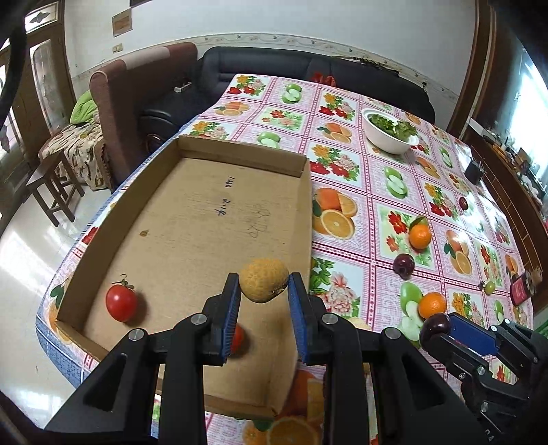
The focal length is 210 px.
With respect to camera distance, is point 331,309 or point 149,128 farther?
point 149,128

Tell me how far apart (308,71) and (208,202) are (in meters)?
1.398

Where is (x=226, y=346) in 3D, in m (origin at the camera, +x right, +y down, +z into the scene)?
(-0.015, 0.047, 0.071)

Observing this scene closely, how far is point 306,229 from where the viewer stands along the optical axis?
20.7cm

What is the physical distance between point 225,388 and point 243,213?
186mm

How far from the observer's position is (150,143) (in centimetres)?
120.6

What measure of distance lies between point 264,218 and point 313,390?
189 mm

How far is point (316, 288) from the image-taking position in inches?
7.92

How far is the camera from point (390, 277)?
0.212 metres

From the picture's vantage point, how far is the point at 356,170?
0.332 m

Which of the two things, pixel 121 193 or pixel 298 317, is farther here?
pixel 121 193

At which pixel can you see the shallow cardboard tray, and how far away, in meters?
(191, 212), 0.241 meters

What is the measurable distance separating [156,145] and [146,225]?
126.1cm

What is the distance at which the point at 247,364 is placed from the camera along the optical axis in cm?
14.6

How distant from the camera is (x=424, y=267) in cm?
22.0

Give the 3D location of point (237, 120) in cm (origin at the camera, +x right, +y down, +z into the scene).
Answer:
(-5.4, -21.8, 40.4)

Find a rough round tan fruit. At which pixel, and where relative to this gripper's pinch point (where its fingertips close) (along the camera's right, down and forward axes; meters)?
(263, 279), offset (0.000, -0.006, -0.022)

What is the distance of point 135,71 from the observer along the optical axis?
82.7 cm
